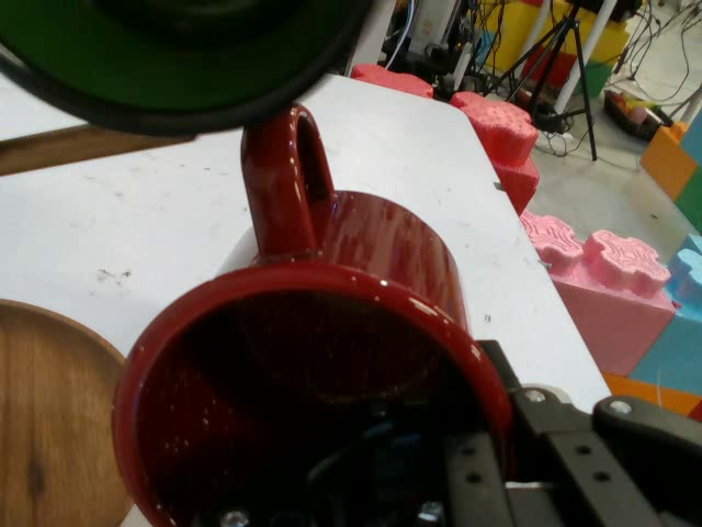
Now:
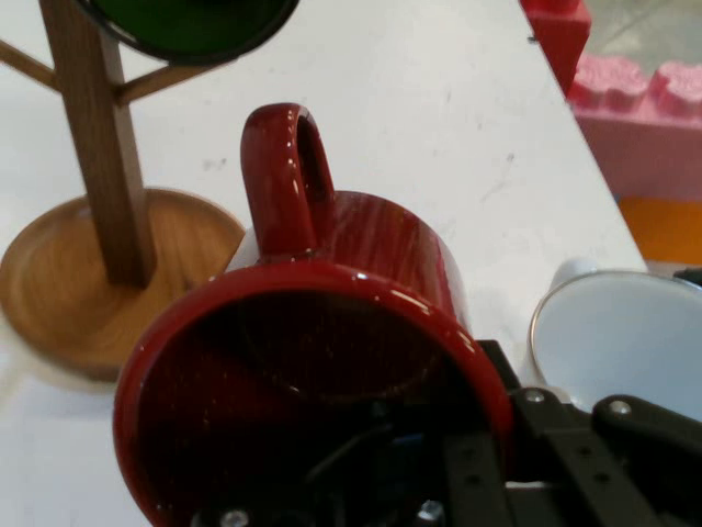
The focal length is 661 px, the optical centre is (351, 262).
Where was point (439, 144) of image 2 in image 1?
hidden
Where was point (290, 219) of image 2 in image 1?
moved
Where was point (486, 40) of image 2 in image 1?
[451, 178]
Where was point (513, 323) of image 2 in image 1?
out of view
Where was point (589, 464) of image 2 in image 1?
on the gripper
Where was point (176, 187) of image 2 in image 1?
[51, 303]
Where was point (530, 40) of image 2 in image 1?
[497, 186]
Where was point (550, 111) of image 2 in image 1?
[526, 267]
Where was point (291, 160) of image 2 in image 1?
moved
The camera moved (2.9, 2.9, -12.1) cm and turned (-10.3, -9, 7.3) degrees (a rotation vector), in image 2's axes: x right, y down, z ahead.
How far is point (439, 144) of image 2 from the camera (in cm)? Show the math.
In image 1: hidden, so can't triangulate
Estimated depth ≈ 55.4 cm
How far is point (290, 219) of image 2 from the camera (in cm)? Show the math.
In image 1: it moved, so can't triangulate
Estimated depth ≈ 13.5 cm
